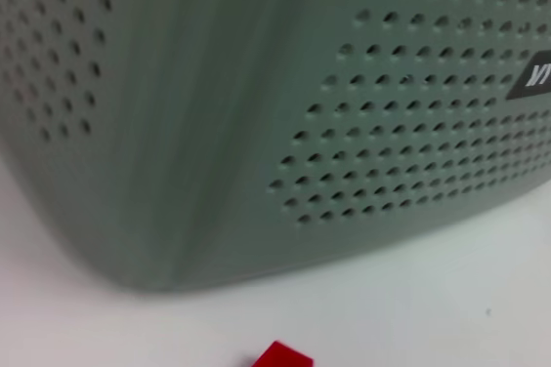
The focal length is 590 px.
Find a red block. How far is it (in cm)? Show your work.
Pixel: (281, 364)
Opposite edges: (256, 360), (313, 360)
Span in pixels = 313 - 256 = 57 px
Actual span ≈ 1.9 cm
Distance = focal length × actual span / span in pixels = 590 × 1.9 / 57 = 19.7 cm
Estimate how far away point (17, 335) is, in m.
0.183
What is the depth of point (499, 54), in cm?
19.7
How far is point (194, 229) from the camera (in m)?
0.181
